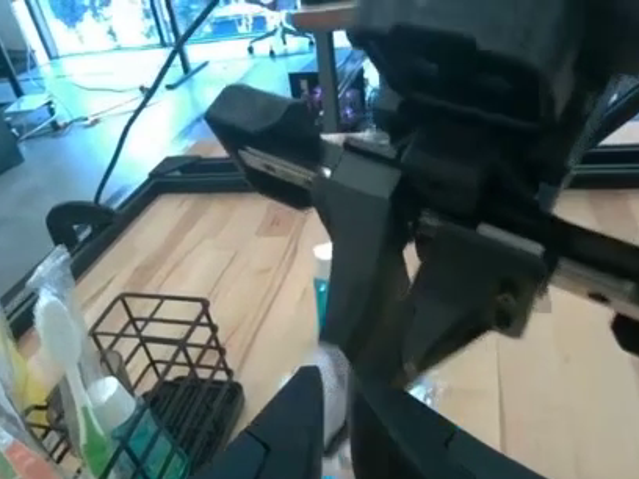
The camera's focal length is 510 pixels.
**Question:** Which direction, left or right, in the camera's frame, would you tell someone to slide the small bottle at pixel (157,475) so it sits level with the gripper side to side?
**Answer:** Right

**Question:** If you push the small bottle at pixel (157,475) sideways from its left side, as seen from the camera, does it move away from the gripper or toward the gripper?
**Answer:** Toward the gripper

